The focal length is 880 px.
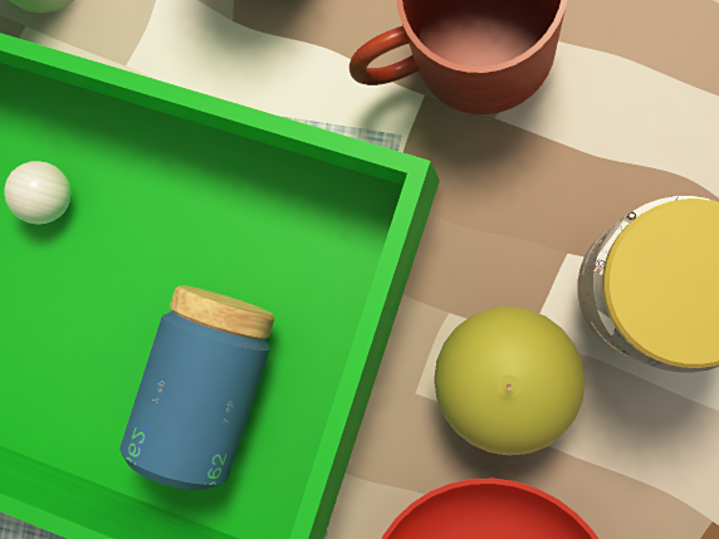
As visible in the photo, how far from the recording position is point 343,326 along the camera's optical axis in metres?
0.54

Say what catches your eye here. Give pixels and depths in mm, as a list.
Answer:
- mug (474, 28): 536 mm
- jar (197, 390): 487 mm
- ball (37, 192): 537 mm

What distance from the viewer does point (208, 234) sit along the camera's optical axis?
1.829 feet

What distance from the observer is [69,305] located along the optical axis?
0.57m

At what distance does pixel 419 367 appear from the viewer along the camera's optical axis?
0.54 meters

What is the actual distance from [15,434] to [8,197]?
156mm

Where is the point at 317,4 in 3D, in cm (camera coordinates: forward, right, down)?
(55.6, -2.7, -16.8)

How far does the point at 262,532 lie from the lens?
1.786 ft

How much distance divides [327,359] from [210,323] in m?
0.09

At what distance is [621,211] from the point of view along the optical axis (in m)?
0.52

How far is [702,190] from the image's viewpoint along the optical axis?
0.52m

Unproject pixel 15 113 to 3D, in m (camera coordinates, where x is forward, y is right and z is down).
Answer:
(0.582, -0.229, -0.104)

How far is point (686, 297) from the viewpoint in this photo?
0.41 m

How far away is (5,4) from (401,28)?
29.6 cm

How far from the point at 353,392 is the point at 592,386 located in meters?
0.15
